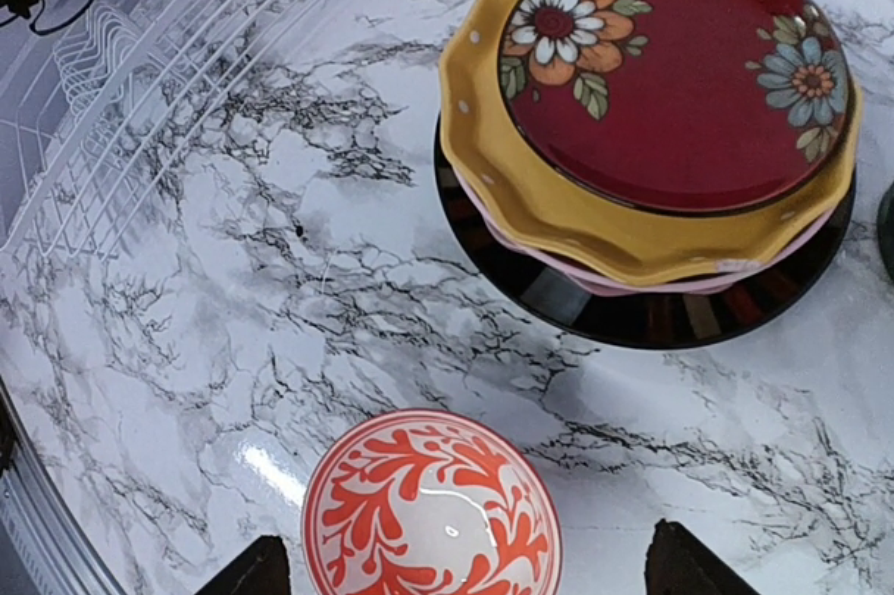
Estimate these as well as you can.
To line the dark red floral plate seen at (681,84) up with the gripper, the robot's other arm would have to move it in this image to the left.
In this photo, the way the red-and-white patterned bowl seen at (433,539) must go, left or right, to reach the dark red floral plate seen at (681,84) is right.
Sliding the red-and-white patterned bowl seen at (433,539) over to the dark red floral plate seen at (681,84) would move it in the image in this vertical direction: up.
